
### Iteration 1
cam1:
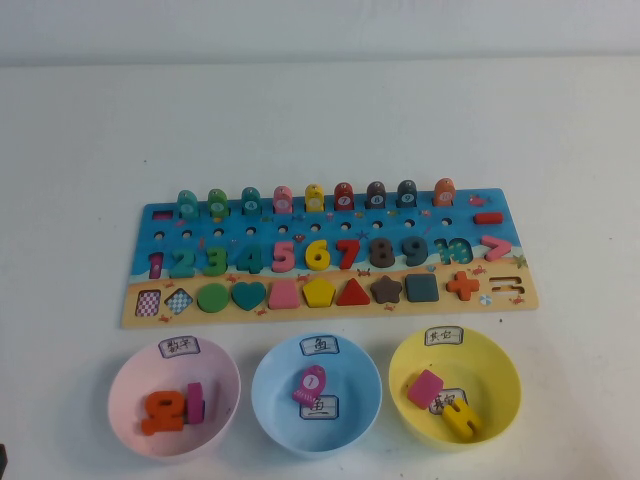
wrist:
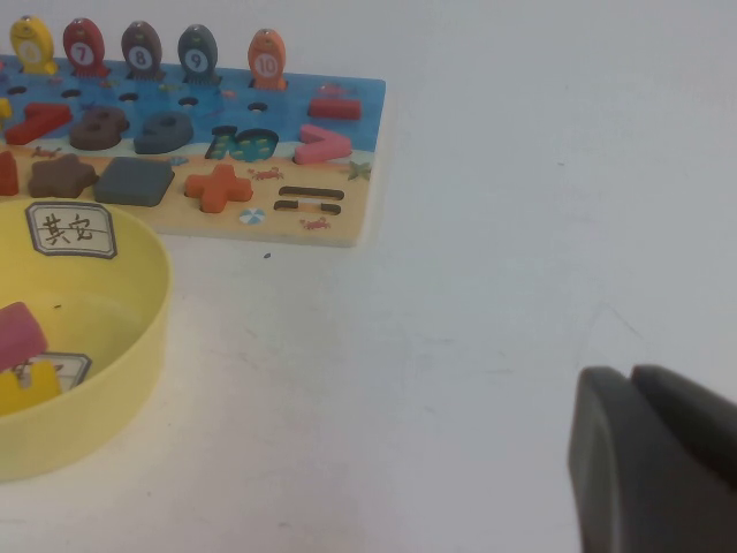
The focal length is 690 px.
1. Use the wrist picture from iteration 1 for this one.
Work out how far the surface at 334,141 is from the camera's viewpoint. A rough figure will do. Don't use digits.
Four hundred nine millimetres.

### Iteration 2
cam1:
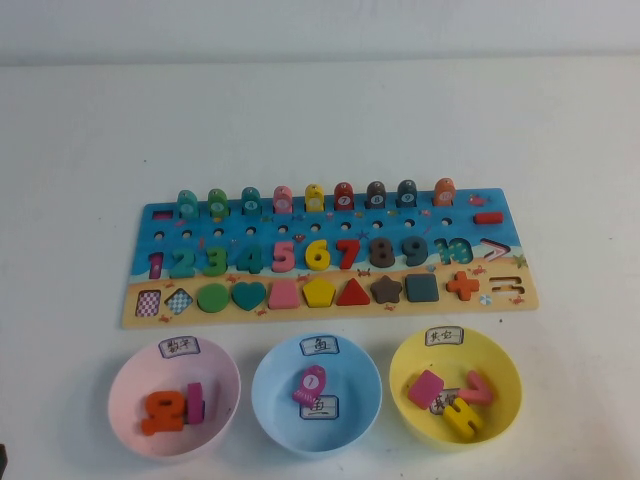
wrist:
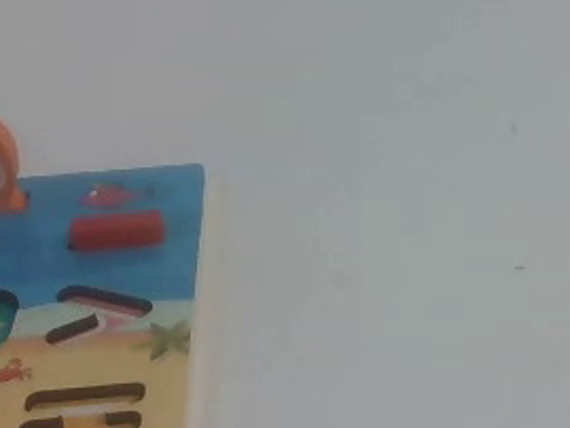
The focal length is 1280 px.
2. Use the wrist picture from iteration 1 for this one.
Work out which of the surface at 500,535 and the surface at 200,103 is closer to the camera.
The surface at 500,535.
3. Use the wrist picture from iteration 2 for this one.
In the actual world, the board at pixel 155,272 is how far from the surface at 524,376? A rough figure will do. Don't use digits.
One hundred thirty-four millimetres.
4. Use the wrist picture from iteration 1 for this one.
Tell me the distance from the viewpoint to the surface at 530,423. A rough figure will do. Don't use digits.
Two hundred seventy millimetres.
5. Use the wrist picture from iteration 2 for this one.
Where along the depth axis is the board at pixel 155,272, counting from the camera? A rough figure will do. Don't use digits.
Four hundred thirty-nine millimetres.
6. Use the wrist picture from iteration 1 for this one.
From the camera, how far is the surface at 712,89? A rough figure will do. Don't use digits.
Four hundred seventy-nine millimetres.
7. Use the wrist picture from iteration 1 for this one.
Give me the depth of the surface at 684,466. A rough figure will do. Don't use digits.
Eighty-two millimetres.
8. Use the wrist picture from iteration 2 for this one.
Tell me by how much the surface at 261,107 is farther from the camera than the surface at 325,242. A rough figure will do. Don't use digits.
Ninety-seven millimetres.
